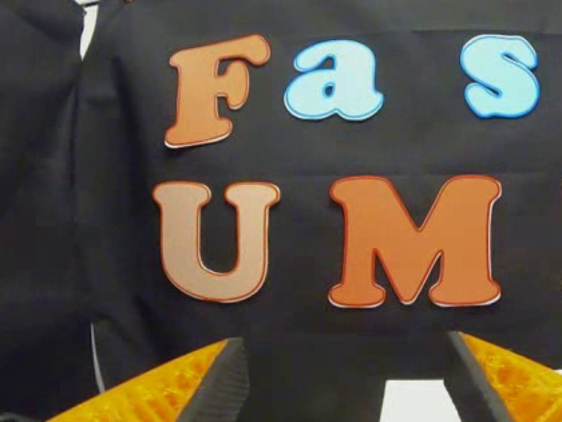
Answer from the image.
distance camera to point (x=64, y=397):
0.874 metres.
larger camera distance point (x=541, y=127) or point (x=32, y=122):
Point (x=32, y=122).
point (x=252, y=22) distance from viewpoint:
1.067 metres.
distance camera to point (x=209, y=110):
1.012 metres.
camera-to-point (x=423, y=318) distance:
0.829 metres.
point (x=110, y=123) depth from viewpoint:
1.079 metres.
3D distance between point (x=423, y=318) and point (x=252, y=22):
0.952 metres.
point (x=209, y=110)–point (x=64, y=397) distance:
0.898 metres.
